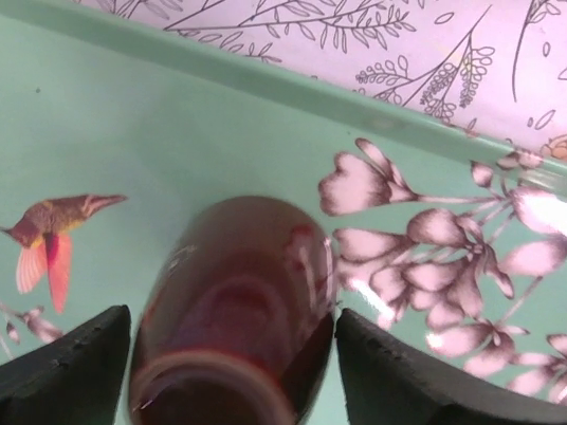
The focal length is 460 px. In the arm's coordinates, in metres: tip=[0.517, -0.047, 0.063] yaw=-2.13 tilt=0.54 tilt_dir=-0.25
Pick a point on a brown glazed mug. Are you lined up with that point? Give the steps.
Brown glazed mug: at (236, 327)
Spot straight below the gripper: (230, 315)
Gap right in the picture ~ 0.008 m
Gap up in the picture ~ 0.015 m (measured parallel to the ground, though from here the point appears below the landing spot)
Picture right, in the arm's axes = (cos(yaw), sin(yaw)) = (cos(-2.13), sin(-2.13)) = (-0.531, -0.848)
Picture up, in the arm's axes = (-sin(yaw), cos(yaw)) = (0.848, -0.531)
Move = gap right * picture right + gap up * picture up = 0.008 * (-0.531, -0.848) + 0.015 * (0.848, -0.531) = (0.008, -0.015) m
Goal = tip + move = (0.517, -0.047) + (0.008, -0.015) = (0.525, -0.062) m
Distance to move = sqrt(0.008**2 + (-0.015)**2) = 0.017 m
Lined up (within 0.02 m)? 0.017 < 0.02, so yes
